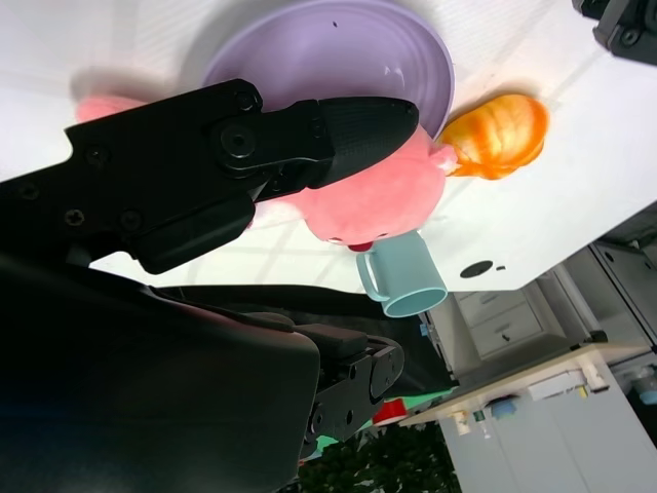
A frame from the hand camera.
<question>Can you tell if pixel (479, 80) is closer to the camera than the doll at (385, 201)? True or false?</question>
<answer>False</answer>
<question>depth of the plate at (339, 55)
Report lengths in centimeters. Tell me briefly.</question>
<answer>Along the camera's viewing axis, the plate at (339, 55) is 28.0 centimeters out.</answer>
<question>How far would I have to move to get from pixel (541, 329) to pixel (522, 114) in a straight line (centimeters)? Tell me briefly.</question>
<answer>A straight line from pixel (541, 329) to pixel (522, 114) would be 193.3 centimeters long.</answer>
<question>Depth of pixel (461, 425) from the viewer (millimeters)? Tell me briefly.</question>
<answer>Looking through the camera, pixel (461, 425) is about 2483 millimeters away.</answer>
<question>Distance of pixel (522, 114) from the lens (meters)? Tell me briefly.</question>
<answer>The camera sees pixel (522, 114) at a depth of 0.341 meters.</answer>
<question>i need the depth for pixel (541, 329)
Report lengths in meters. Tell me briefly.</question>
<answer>Relative to the camera, pixel (541, 329) sits at a depth of 1.986 meters.</answer>
